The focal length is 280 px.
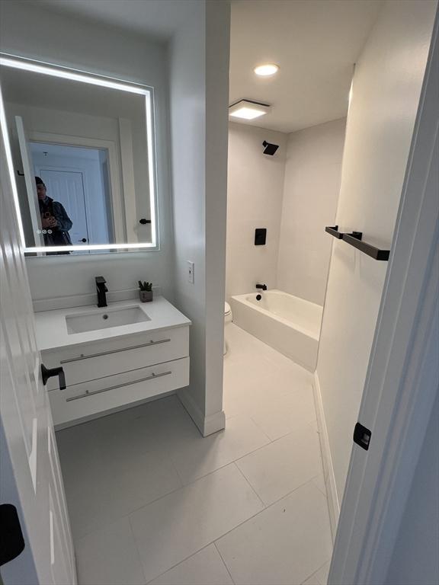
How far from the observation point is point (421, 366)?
0.55 meters

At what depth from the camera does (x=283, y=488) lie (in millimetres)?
1488

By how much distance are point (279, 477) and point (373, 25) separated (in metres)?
2.41

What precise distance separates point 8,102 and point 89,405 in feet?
5.16

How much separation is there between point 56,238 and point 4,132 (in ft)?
1.82

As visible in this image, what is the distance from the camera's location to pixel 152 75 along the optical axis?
170cm

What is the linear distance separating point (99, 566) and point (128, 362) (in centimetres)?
82

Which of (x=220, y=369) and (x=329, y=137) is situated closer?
(x=220, y=369)

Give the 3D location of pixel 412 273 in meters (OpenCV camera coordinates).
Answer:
(0.37, -0.04, 0.55)

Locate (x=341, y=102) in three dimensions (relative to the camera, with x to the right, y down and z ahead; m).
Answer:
(1.04, -1.63, 2.43)

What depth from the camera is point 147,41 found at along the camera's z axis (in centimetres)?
163

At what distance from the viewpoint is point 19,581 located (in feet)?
1.28

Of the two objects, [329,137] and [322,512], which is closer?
[322,512]

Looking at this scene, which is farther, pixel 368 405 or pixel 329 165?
pixel 329 165

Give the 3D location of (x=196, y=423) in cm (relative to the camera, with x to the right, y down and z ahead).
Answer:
(-16, 88, 191)

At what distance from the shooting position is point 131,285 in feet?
6.30

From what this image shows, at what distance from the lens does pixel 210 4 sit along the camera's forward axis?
4.08 ft

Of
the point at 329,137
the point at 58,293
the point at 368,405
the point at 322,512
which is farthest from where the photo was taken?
the point at 329,137

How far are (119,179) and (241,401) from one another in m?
1.77

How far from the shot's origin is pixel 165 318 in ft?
5.29

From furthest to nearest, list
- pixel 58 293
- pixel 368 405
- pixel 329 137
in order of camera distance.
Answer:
pixel 329 137
pixel 58 293
pixel 368 405

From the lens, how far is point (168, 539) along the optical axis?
4.08 feet

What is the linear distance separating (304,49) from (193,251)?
1.36m
